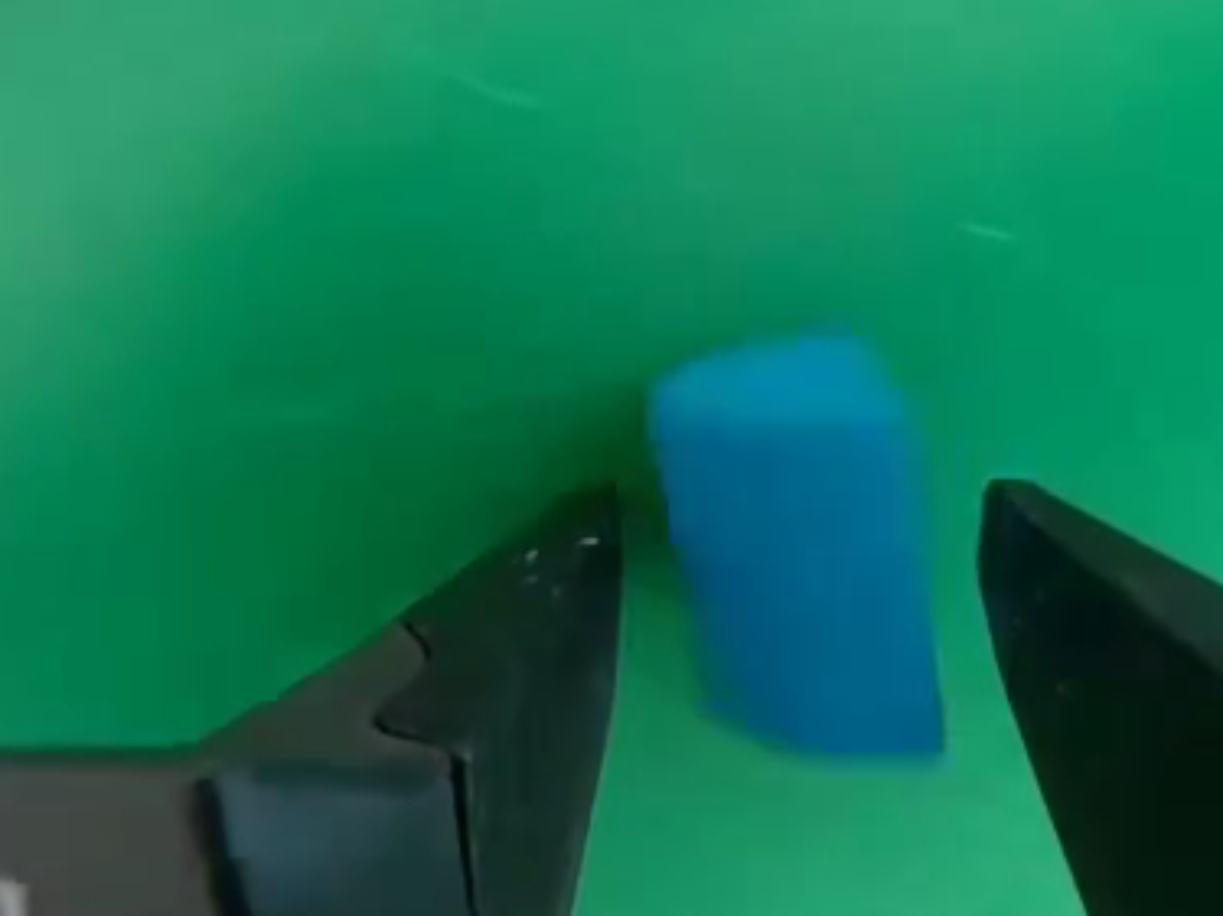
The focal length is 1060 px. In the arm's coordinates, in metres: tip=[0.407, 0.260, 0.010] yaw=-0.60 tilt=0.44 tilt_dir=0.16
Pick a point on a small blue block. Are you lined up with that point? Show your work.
Small blue block: pixel (790, 546)
Where the gripper would land: (800, 542)
Offset right in the picture ≈ -0.005 m
Offset up in the picture ≈ 0.002 m
Picture right, in the arm's axes = (cos(yaw), sin(yaw)) = (cos(-0.60), sin(-0.60)) = (0.825, -0.565)
Picture up, in the arm's axes = (-sin(yaw), cos(yaw)) = (0.565, 0.825)
Move = offset right × picture right + offset up × picture up = -0.005 × (0.825, -0.565) + 0.002 × (0.565, 0.825) = (-0.003, 0.004) m
Goal = tip + move = (0.407, 0.260) + (-0.003, 0.004) = (0.404, 0.264) m
Distance to move = √((-0.003)² + 0.004²) = 0.005 m
Lined up (within 0.02 m)? 0.005 < 0.02, so yes
